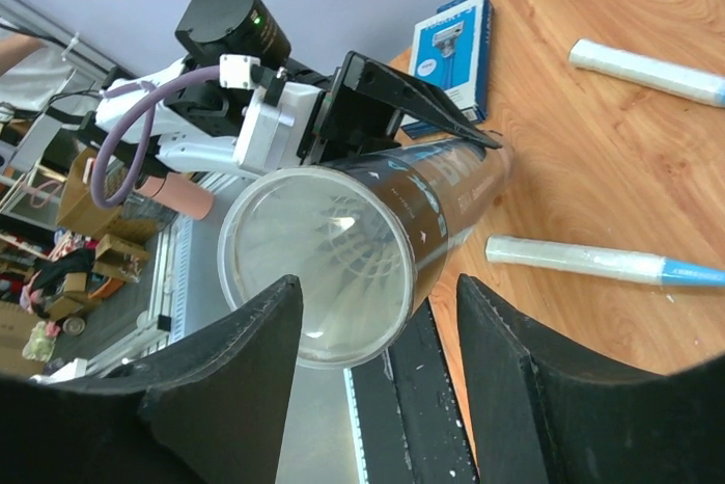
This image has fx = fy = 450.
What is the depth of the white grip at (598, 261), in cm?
39.6
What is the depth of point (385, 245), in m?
0.170
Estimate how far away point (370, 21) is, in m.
0.730
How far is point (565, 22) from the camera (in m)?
0.545
